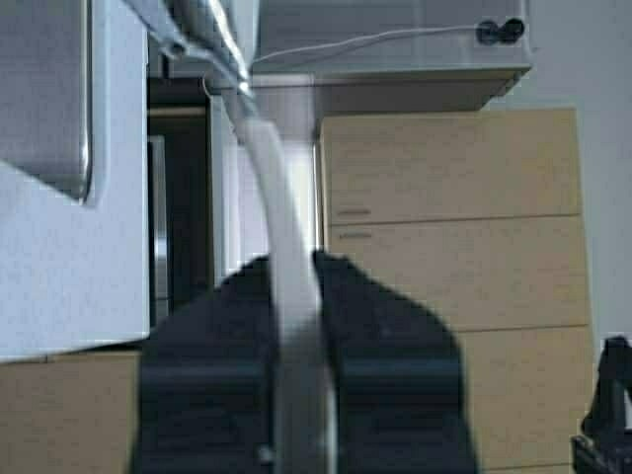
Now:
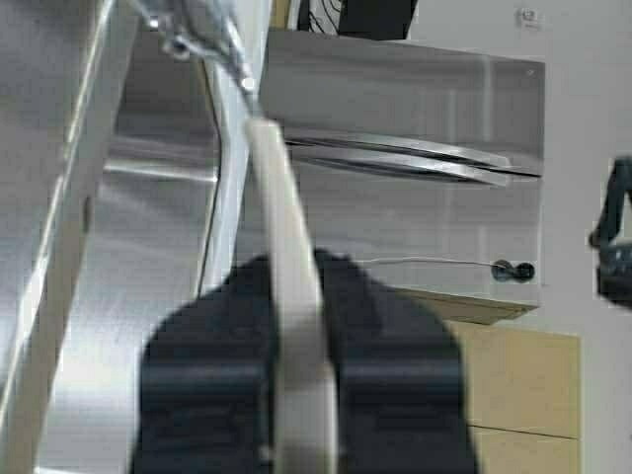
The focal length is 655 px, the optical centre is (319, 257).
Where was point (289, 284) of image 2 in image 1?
moved
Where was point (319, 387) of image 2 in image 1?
moved
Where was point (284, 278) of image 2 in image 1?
moved
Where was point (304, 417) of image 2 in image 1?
moved
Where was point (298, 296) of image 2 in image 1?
moved
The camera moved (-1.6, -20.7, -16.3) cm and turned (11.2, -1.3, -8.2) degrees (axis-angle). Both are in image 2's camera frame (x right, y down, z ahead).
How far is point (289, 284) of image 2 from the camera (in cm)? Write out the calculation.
Match in image 1: it moved, so can't triangulate
Depth by eye: about 10.6 cm
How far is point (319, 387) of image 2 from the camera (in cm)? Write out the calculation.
Match in image 1: it moved, so can't triangulate
Depth by eye: about 10.3 cm
